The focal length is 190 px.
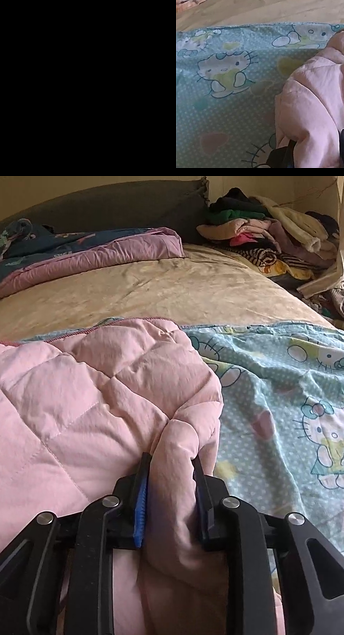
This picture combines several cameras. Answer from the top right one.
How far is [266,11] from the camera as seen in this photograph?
45.1 cm

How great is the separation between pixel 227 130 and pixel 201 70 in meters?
0.129

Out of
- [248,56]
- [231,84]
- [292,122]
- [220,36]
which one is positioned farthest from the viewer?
[220,36]

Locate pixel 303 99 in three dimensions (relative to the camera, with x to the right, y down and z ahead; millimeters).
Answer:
(27, 10, 113)

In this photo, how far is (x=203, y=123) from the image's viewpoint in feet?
0.733

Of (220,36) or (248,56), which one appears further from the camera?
(220,36)

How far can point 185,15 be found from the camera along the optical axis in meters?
0.567

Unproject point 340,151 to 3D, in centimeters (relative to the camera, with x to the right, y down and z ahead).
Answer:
(4.1, 3.6, 8.8)

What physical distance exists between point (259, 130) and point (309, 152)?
0.399ft

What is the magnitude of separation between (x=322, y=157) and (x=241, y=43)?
0.914 feet

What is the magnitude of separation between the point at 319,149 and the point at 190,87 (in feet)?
0.768

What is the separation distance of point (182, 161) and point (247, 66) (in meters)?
0.160

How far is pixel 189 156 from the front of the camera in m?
0.193

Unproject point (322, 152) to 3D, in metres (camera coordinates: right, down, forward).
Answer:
(0.030, 0.035, 0.085)

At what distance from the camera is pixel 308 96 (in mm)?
115

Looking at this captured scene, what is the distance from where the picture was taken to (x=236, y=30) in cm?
38.0

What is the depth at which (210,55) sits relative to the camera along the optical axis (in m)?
0.323

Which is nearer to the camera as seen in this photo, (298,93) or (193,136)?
(298,93)

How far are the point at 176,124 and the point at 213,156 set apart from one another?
7.8 centimetres

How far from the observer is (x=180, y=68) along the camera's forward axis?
0.314 m

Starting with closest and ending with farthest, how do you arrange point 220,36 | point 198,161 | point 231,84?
point 198,161
point 231,84
point 220,36

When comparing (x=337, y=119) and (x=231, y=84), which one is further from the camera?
(x=231, y=84)

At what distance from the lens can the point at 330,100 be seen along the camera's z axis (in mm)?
117
